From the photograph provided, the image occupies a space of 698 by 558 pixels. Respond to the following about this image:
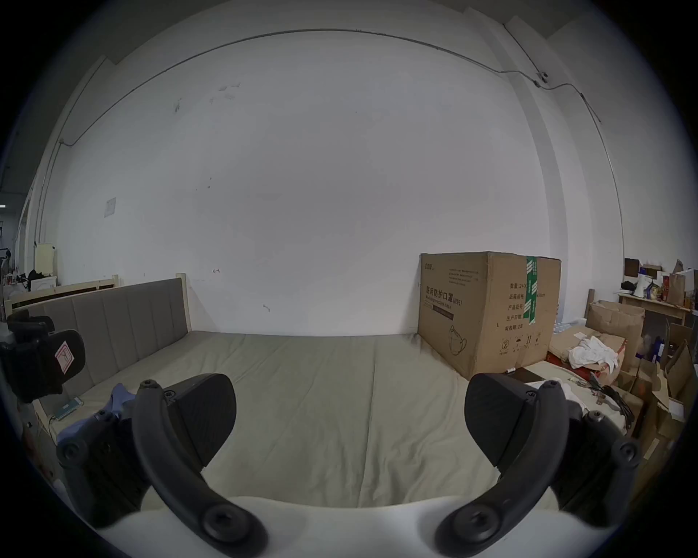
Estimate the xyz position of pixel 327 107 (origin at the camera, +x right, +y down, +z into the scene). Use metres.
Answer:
(-0.142, -1.160, 1.076)

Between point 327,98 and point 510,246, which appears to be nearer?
point 327,98

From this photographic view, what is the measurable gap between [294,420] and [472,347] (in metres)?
0.67

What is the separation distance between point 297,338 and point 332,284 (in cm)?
37.2

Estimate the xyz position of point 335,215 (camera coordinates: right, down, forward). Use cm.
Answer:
(-7.5, -37.0, 115.4)

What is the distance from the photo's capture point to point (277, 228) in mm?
1132

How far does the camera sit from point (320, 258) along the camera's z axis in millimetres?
1170

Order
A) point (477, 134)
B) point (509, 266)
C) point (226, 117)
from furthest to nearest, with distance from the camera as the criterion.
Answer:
point (477, 134) → point (226, 117) → point (509, 266)

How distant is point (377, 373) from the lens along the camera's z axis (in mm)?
765

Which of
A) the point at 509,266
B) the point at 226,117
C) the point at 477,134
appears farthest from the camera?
the point at 477,134

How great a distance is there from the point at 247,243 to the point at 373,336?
93.3cm

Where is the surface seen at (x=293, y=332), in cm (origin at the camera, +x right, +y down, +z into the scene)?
(-33.4, 31.8, 118.9)

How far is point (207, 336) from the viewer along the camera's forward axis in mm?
1039

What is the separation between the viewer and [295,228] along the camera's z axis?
114.1 centimetres

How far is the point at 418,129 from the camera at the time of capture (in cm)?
112.6

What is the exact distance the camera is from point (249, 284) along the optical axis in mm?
1145

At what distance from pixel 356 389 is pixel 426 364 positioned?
358 mm

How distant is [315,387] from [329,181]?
1071 millimetres

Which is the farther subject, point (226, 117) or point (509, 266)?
point (226, 117)

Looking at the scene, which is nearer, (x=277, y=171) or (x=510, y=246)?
(x=277, y=171)

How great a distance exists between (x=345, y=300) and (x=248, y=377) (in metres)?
0.69

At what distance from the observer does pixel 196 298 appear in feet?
3.67

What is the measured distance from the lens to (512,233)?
1219 mm
